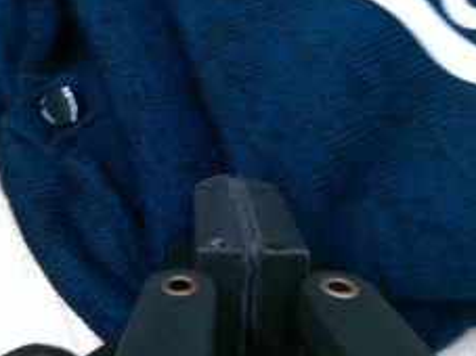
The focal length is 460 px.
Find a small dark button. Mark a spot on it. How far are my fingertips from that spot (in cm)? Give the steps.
Where the fingertips would meet: pixel (221, 212), depth ≈ 11.2 cm
Small dark button: pixel (57, 105), depth ≈ 14.1 cm
Ahead = object depth − fingertip depth = 14.1 − 11.2 = 2.9 cm
Right of the fingertips ≈ -4.8 cm
Down from the fingertips ≈ -3.1 cm
Straight-line distance = √(ahead² + right² + down²) = √(2.9² + (-4.8)² + (-3.1)²) = 6.4 cm
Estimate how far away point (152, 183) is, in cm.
11.3
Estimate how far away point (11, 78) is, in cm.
15.7
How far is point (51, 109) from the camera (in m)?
0.141
